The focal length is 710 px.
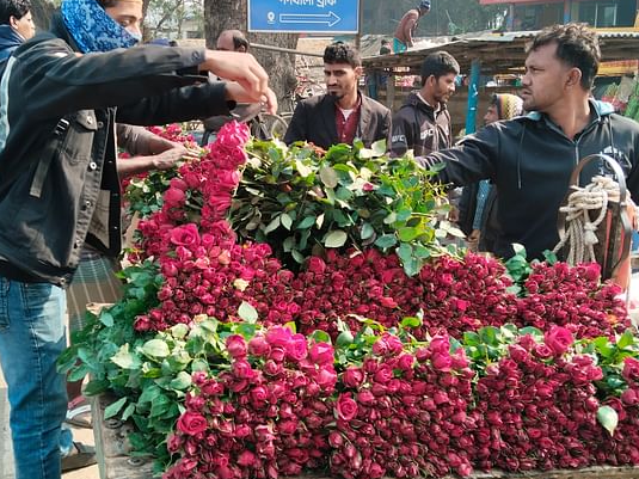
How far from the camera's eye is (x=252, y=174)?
2.49m

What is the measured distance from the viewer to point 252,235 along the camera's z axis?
245cm

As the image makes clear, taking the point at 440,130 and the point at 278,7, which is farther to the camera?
the point at 278,7

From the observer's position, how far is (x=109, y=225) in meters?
2.52

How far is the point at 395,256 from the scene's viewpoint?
235 centimetres

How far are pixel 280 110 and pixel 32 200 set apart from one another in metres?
6.17

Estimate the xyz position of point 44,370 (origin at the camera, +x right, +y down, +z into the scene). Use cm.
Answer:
(-96, 46, 246)

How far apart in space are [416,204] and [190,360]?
0.98 metres

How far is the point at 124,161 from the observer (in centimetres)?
262

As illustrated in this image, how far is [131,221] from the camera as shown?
10.1 feet

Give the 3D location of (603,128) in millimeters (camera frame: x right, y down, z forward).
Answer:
(1229, -480, 3052)

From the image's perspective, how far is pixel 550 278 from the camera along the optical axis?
240 cm

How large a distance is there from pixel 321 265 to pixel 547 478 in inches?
35.5

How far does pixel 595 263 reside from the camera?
2.42 m

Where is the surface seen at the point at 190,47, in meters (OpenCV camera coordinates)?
(-0.38, -0.56, 2.05)

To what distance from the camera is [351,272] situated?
7.56 feet

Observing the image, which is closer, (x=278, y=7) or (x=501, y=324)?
(x=501, y=324)

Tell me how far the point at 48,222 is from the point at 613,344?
177 cm

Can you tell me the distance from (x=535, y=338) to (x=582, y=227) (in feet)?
2.07

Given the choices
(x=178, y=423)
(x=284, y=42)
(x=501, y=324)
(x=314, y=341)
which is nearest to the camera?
(x=178, y=423)

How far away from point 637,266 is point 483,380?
2.76 metres

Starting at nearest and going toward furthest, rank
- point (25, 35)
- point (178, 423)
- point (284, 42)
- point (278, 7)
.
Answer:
point (178, 423)
point (25, 35)
point (278, 7)
point (284, 42)

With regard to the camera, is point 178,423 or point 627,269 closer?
point 178,423
